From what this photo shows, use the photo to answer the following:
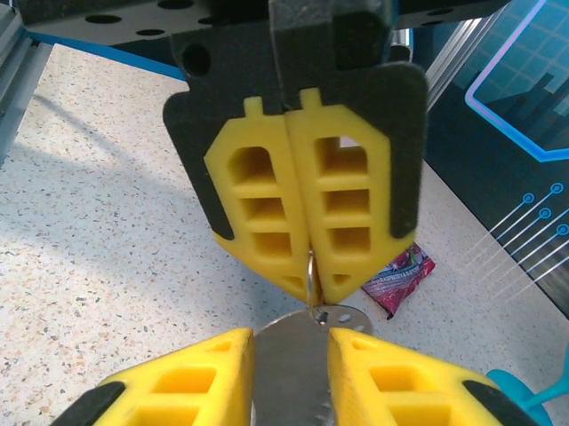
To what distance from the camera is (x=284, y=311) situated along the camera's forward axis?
11.80 inches

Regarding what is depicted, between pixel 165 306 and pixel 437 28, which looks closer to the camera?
pixel 165 306

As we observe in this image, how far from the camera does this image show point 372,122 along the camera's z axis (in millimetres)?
63

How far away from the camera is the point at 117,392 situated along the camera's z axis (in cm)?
6.1

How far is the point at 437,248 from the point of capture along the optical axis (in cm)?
50.3

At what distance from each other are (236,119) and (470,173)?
28.53 inches

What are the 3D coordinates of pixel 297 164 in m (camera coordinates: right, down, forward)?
(0.002, -0.011, 0.073)

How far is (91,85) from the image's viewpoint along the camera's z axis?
0.424 meters

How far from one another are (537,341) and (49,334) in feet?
1.709

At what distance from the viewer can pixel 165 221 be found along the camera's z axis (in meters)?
0.315

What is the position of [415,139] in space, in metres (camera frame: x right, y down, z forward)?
(0.024, -0.014, 0.064)

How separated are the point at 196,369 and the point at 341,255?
43 mm

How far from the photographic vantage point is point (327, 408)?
11.5cm

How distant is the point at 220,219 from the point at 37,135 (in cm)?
32.9

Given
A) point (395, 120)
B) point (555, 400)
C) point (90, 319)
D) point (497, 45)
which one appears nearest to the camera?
point (395, 120)

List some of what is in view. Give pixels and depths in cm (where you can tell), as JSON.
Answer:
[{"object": "pink packet", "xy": [397, 277], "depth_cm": 35.9}, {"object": "speckled desk", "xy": [107, 267], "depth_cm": 25.7}, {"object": "grey keyring", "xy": [292, 382]}]

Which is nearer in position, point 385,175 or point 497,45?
point 385,175

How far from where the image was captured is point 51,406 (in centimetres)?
18.4
